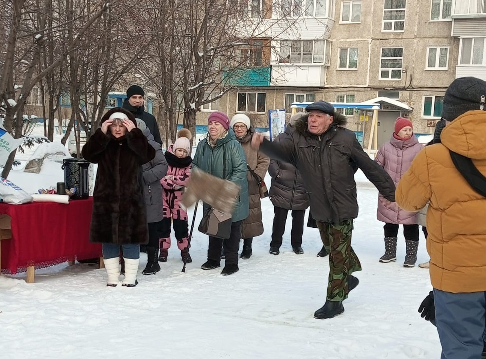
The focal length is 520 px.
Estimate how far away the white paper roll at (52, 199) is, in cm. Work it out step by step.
Edge pixels: (31, 196), (69, 198)
True span: about 38.6 cm
Apparent span = sqrt((69 - 31)^2 + (198 - 196)^2) = 38 px
Distance from the camera = focal length * true span / apparent span = 520 * 38.6 / 38 = 528.2 cm
